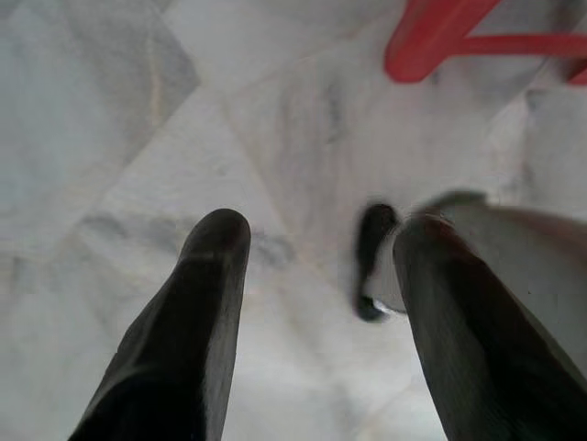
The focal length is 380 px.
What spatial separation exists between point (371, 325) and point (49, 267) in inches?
24.06

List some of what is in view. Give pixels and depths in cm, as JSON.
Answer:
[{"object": "red stool leg", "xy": [432, 41], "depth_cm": 47.4}]

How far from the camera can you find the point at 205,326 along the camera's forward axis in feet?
0.20

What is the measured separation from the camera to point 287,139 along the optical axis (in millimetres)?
639

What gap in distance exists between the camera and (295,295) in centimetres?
66.4

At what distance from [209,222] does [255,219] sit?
561mm

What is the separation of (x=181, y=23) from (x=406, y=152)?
444mm

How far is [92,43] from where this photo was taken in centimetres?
65.1

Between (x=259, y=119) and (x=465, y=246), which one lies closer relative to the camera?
(x=465, y=246)

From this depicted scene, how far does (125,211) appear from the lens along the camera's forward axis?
673mm

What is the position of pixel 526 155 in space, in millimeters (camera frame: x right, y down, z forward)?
(389, -108, 620)

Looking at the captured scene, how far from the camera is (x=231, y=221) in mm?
99

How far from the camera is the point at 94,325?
70.5 centimetres

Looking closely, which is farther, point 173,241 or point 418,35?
point 173,241

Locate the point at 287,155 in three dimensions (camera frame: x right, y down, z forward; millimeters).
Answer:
(-14, -111, 642)

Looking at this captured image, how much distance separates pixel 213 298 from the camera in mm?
65

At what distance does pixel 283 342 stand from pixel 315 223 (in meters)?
0.22
